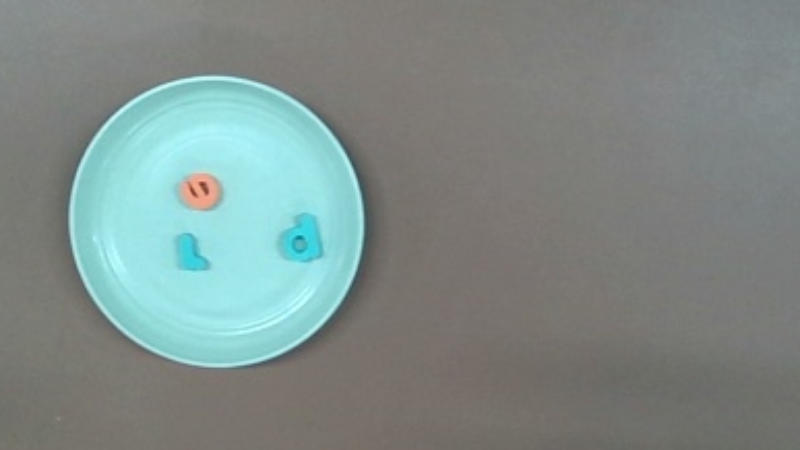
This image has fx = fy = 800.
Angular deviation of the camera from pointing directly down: 8°
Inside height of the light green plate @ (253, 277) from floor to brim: 21 mm
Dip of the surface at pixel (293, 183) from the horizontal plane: 2°
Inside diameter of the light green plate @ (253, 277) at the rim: 188 mm
